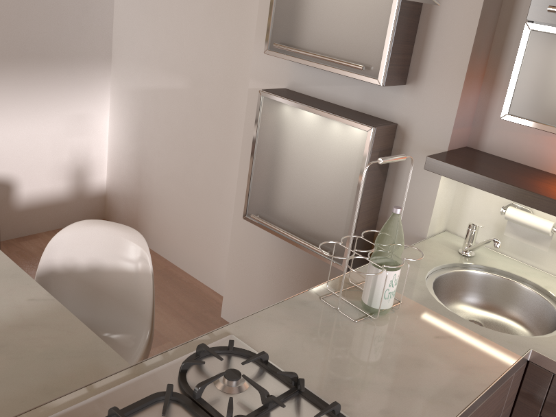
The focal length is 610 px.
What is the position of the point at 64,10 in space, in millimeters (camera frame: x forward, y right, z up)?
(3500, -1233, 1144)

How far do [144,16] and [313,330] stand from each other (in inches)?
99.7

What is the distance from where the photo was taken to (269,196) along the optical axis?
8.68 feet

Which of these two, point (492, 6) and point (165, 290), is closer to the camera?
point (492, 6)

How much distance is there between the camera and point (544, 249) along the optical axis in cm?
213

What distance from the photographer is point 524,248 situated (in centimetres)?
222

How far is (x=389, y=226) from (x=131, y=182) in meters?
2.59

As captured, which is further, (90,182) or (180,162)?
(90,182)

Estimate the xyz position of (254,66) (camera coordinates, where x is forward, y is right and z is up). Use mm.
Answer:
(2781, -107, 655)

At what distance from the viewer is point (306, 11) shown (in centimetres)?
232

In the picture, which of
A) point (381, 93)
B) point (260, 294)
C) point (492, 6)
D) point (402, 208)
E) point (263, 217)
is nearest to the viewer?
point (402, 208)

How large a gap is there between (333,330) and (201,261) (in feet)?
6.62

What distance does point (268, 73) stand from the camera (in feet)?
8.95

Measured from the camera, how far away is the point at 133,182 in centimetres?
391

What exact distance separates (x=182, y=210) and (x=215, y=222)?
0.30 m

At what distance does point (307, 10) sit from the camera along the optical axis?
7.59 ft

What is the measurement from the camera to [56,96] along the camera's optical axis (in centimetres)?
365

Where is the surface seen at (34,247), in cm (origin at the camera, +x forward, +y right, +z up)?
(372, -147, -24)

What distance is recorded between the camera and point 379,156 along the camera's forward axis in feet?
7.54

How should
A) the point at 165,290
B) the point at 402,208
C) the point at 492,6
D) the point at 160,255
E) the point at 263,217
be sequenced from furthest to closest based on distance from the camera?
the point at 160,255 → the point at 165,290 → the point at 263,217 → the point at 492,6 → the point at 402,208

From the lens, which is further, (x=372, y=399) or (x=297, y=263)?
(x=297, y=263)

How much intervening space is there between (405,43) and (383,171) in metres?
0.49

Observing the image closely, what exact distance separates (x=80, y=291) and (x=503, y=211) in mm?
1556
